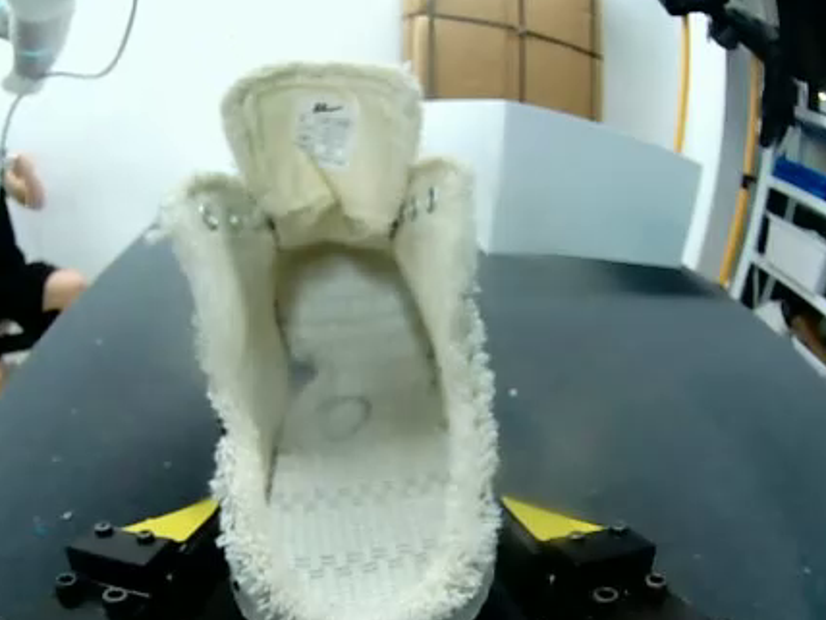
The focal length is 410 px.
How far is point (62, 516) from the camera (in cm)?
11.7
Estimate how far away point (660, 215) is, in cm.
35.1
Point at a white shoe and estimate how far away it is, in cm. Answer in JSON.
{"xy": [329, 261], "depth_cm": 16.4}
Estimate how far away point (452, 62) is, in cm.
109.8
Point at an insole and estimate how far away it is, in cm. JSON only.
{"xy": [357, 485], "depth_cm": 11.9}
